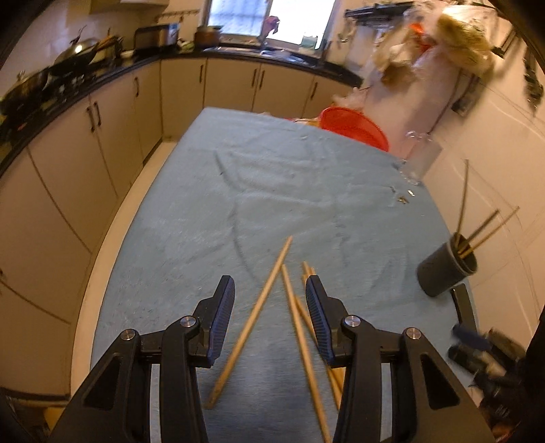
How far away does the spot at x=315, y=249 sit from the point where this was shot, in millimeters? 291 mm.
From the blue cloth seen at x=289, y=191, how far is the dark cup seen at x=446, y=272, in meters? Around 0.306 m.
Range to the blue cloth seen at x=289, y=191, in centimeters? 35.4 cm from the camera.
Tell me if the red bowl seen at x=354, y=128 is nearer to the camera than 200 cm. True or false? true
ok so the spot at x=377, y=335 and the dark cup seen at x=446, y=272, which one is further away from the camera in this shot The dark cup seen at x=446, y=272, by depth.
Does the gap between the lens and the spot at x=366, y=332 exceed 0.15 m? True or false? false
